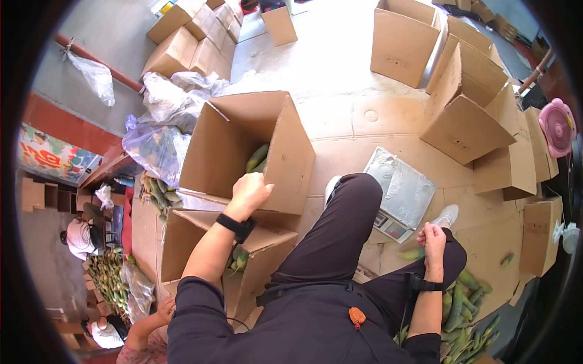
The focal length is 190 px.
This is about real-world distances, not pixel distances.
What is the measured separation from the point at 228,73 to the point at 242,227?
1346mm

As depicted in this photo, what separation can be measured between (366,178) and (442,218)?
1.839 ft

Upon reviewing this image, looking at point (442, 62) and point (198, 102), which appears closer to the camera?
point (442, 62)

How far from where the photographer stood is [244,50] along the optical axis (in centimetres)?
126.8

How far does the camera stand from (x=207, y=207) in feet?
2.79

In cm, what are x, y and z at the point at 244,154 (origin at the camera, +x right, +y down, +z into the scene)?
(-27.1, -13.2, 87.3)

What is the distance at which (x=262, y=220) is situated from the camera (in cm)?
81.1

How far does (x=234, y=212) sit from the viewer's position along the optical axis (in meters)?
0.34

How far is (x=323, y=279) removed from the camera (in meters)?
0.40

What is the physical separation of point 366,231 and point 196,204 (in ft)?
2.50

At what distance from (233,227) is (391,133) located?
0.88 metres

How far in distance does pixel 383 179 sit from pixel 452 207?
0.44 metres

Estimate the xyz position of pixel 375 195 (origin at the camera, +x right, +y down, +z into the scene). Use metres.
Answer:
(0.179, 0.032, 0.419)

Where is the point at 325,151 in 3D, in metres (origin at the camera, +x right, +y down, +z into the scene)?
(0.124, -0.153, 0.933)

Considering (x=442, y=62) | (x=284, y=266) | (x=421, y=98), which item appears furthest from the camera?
(x=421, y=98)

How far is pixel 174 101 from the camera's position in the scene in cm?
74.3

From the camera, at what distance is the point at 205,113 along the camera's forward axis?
1.828 ft

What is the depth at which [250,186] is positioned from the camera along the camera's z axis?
0.38m

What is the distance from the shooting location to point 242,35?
1.37 meters

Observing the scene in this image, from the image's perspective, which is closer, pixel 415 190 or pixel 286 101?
pixel 286 101

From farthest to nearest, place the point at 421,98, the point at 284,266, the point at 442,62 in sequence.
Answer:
1. the point at 421,98
2. the point at 442,62
3. the point at 284,266

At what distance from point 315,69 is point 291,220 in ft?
3.12

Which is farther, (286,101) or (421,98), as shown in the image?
(421,98)
